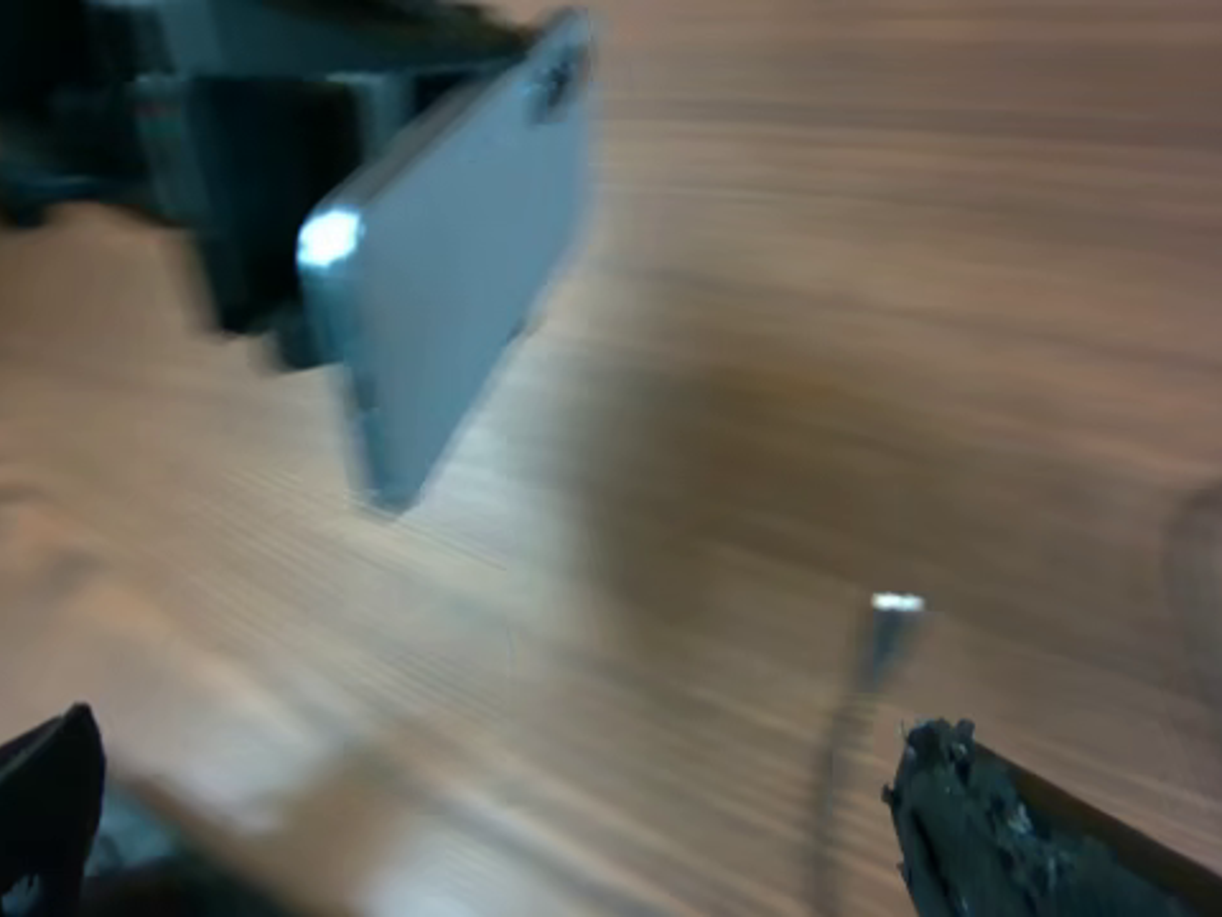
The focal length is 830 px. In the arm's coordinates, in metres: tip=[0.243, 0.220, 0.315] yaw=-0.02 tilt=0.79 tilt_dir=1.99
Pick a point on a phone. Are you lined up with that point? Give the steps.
Phone: at (436, 243)
Where the gripper would land, going straight down: (774, 705)
Error right in the image ≈ -0.032 m
Error up in the image ≈ 0.094 m
Image right, in the arm's axes = (cos(yaw), sin(yaw)) = (cos(-0.02), sin(-0.02)) = (1.000, -0.020)
Image up, in the arm's axes = (-sin(yaw), cos(yaw)) = (0.020, 1.000)
Move = error right * image right + error up * image up = -0.032 * (1.000, -0.020) + 0.094 * (0.020, 1.000) = (-0.030, 0.095) m
New position = tip + move = (0.243, 0.220) + (-0.030, 0.095) = (0.213, 0.315) m
Distance to move = sqrt((-0.030)^2 + 0.095^2) = 0.100 m
Lined up (within 0.02 m)? 0.100 >= 0.02, so no
